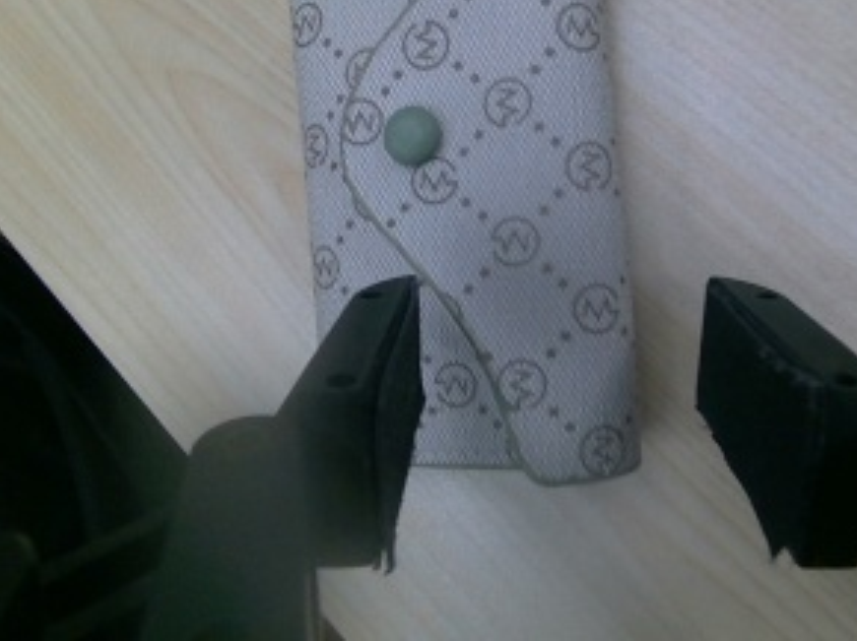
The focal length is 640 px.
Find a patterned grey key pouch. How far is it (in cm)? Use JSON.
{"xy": [450, 25], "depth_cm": 11.2}
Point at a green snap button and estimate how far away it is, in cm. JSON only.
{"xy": [412, 131], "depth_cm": 11.3}
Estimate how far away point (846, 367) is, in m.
0.070
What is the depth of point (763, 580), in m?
0.126
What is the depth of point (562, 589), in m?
0.137
